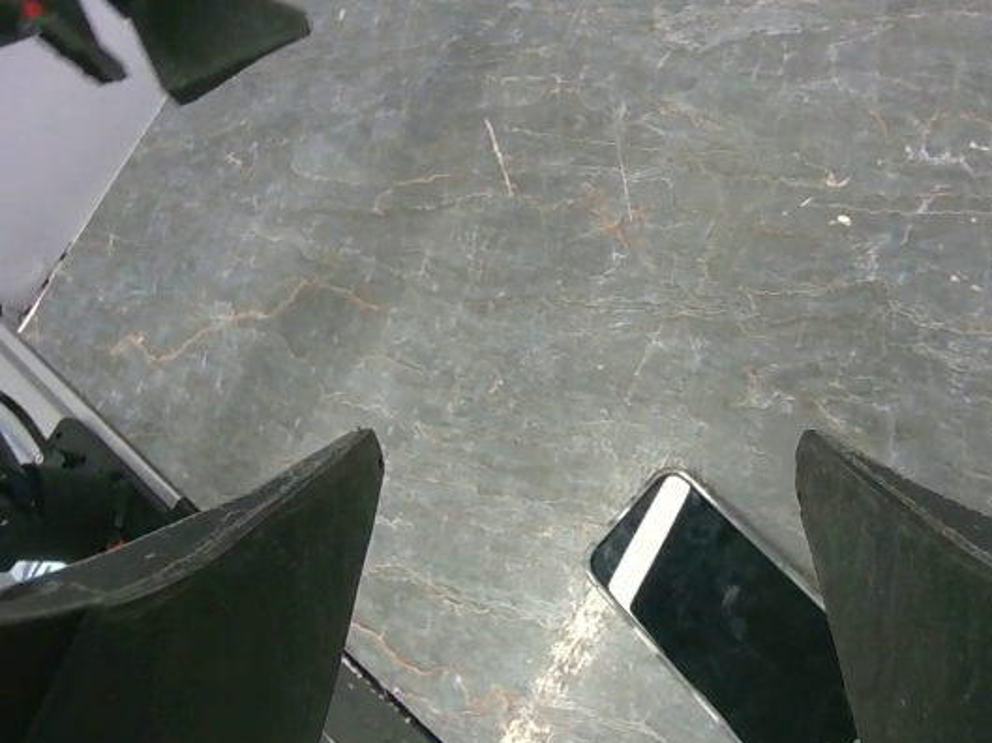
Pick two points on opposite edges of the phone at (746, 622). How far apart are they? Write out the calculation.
Physical span ≈ 7.1 cm
Opposite edges: (685, 678), (796, 577)
Span in the image = sqrt((796 - 685)^2 + (678 - 577)^2) = 150 px
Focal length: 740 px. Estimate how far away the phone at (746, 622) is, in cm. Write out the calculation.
Depth = focal length * physical span / span in the image = 740 * 7.1 / 150 = 35.0 cm
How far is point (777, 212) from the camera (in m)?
0.409
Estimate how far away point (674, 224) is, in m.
0.431
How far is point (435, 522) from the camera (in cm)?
43.1
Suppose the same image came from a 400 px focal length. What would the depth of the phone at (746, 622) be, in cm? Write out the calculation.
Depth = focal length * physical span / span in the image = 400 * 7.1 / 150 = 18.9 cm
